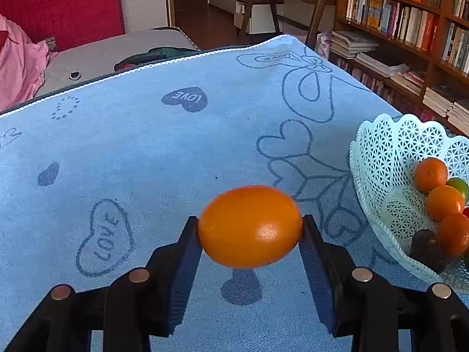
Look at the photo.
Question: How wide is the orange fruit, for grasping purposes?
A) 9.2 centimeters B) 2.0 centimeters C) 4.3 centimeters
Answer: C) 4.3 centimeters

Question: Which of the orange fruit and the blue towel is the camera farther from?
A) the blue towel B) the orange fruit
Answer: A) the blue towel

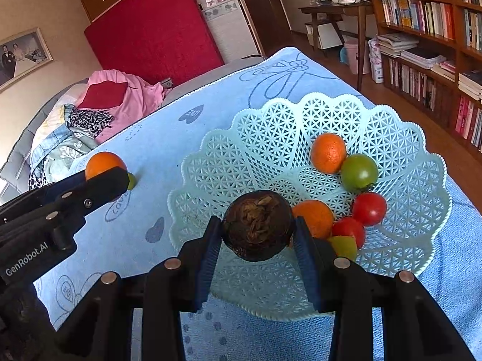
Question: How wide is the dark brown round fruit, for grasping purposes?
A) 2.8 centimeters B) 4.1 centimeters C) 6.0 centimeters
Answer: B) 4.1 centimeters

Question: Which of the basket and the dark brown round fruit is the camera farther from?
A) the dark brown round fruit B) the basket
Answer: B) the basket

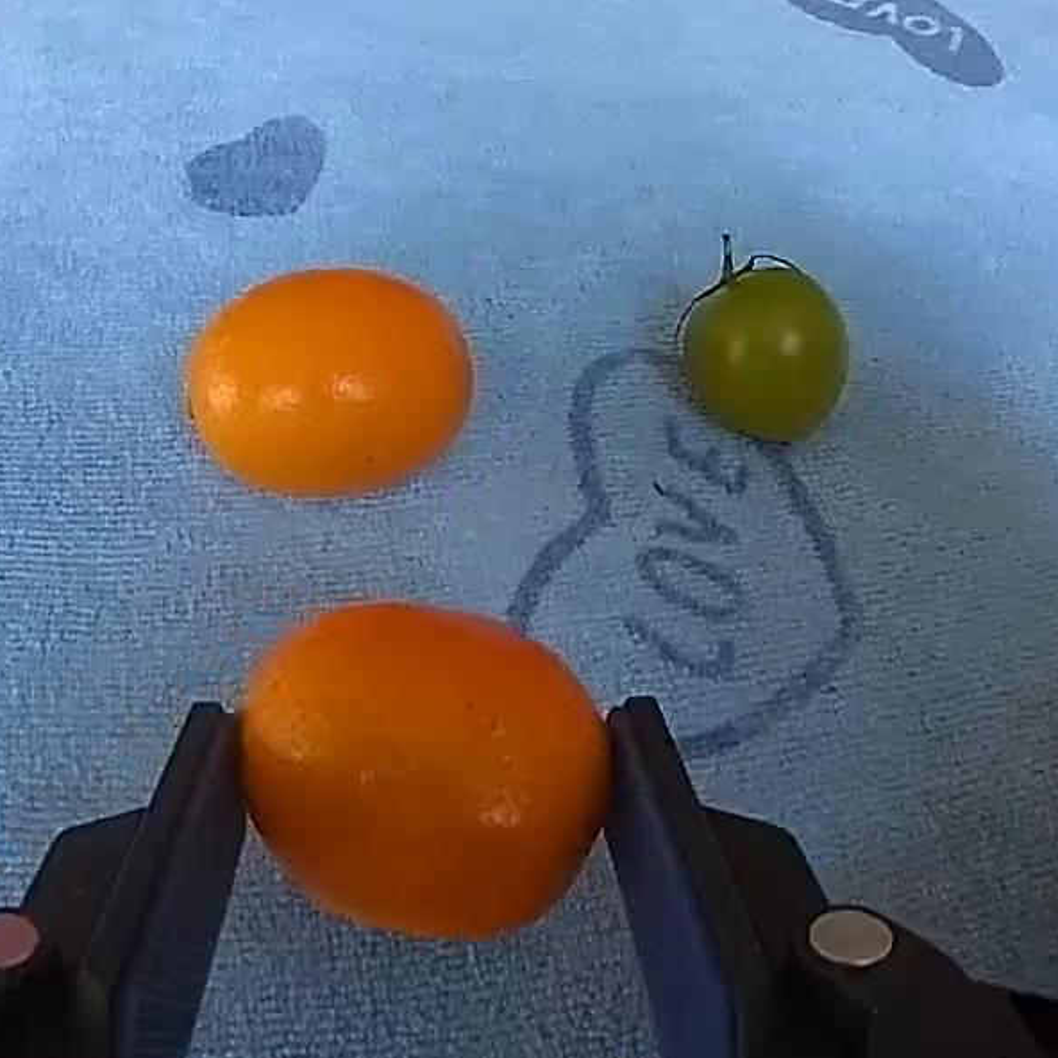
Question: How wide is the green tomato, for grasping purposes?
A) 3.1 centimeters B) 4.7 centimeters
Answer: A) 3.1 centimeters

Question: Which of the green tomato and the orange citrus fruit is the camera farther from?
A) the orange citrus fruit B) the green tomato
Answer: B) the green tomato

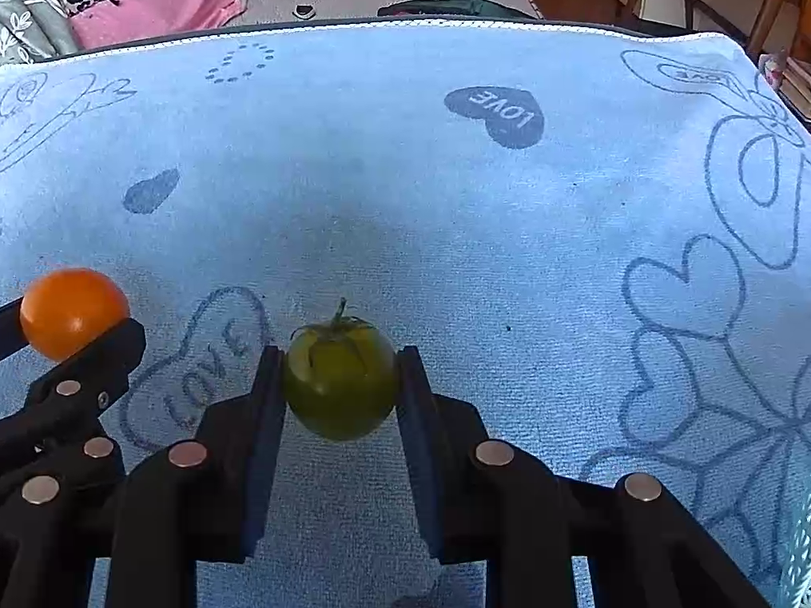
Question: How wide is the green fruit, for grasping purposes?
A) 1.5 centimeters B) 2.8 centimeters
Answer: B) 2.8 centimeters

